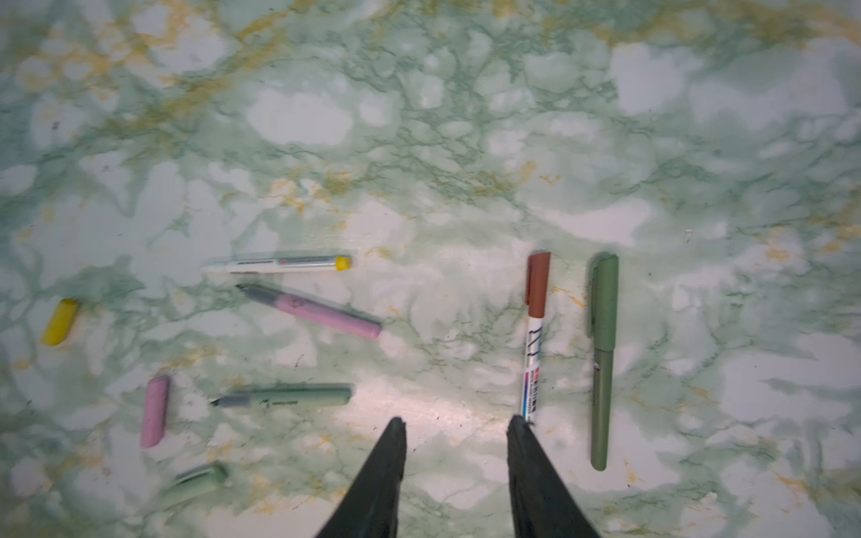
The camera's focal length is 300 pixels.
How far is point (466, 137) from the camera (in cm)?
20.7
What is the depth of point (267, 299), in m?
0.230
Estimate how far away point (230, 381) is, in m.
0.248
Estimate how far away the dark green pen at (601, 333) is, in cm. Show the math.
Real span: about 13.5 cm
Edges: (595, 468), (605, 257)
Span in the image = sqrt((605 - 595)^2 + (468 - 257)^2) = 211 px
Distance from the camera = focal length * real span / span in the image = 300 * 13.5 / 211 = 19.2 cm
